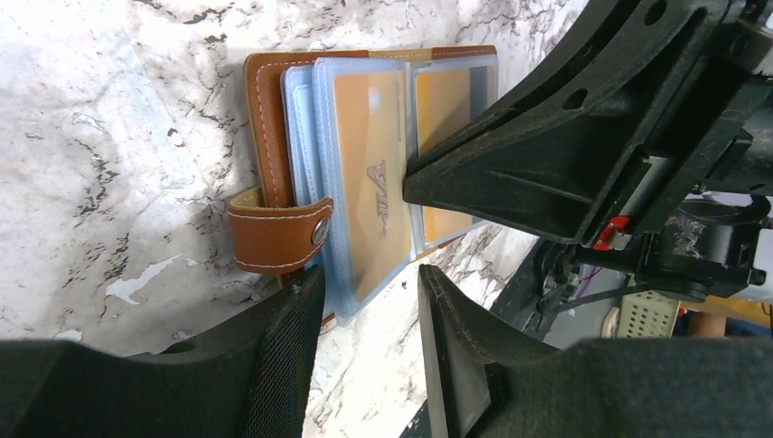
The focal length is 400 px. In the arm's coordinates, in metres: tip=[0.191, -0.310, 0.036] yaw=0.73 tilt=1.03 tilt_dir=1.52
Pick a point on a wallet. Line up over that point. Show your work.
Wallet: at (307, 84)
Where the gripper would land: (357, 269)
Gap right in the image ≈ -0.021 m
Gap up in the image ≈ 0.066 m
Image right, in the arm's axes = (cos(yaw), sin(yaw)) = (cos(0.73), sin(0.73)) = (0.745, 0.667)
Image up, in the arm's axes = (-sin(yaw), cos(yaw)) = (-0.667, 0.745)
Move = gap right * image right + gap up * image up = -0.021 * (0.745, 0.667) + 0.066 * (-0.667, 0.745) = (-0.060, 0.035) m
Target = tip + move = (0.191, -0.310) + (-0.060, 0.035) = (0.131, -0.275) m
Distance to move = sqrt((-0.060)^2 + 0.035^2) = 0.069 m
Lined up to begin with (within 0.02 m)? 0.069 >= 0.02, so no
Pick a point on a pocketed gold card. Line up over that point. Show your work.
Pocketed gold card: at (368, 93)
Where the gripper would land: (357, 269)
Gap right in the image ≈ 0.009 m
Gap up in the image ≈ 0.066 m
Image right, in the arm's axes = (cos(yaw), sin(yaw)) = (cos(0.73), sin(0.73)) = (0.745, 0.667)
Image up, in the arm's axes = (-sin(yaw), cos(yaw)) = (-0.667, 0.745)
Move = gap right * image right + gap up * image up = 0.009 * (0.745, 0.667) + 0.066 * (-0.667, 0.745) = (-0.037, 0.055) m
Target = tip + move = (0.191, -0.310) + (-0.037, 0.055) = (0.154, -0.255) m
Distance to move = sqrt((-0.037)^2 + 0.055^2) = 0.066 m
Lined up to begin with (within 0.02 m)? 0.066 >= 0.02, so no
